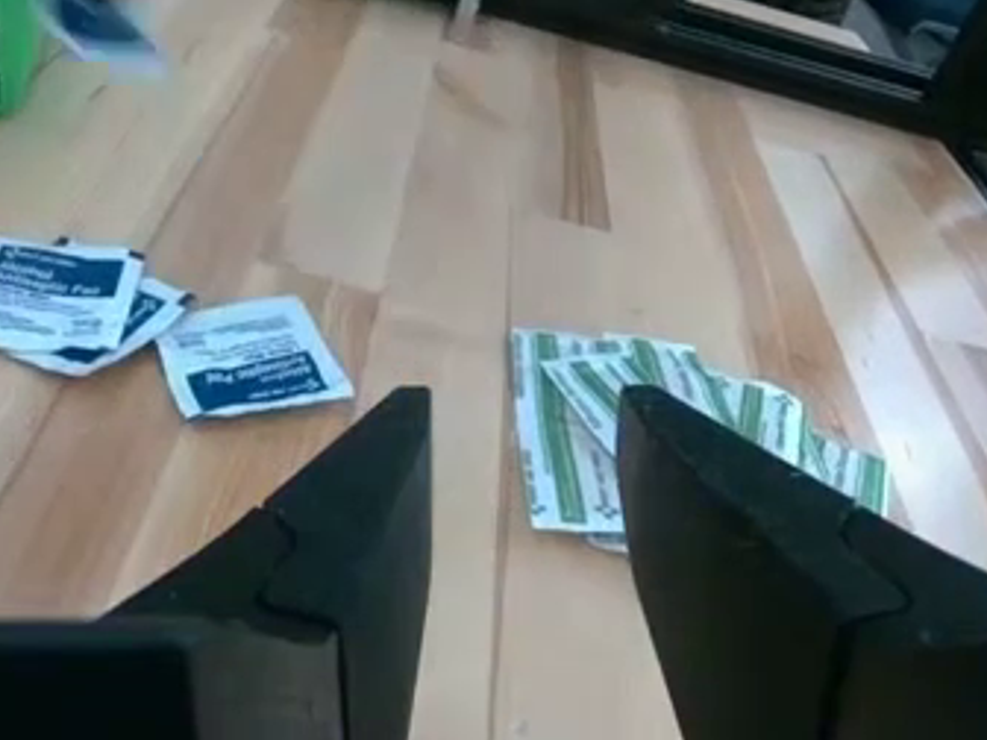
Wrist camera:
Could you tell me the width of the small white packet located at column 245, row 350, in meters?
0.047
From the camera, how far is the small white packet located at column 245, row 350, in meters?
0.281
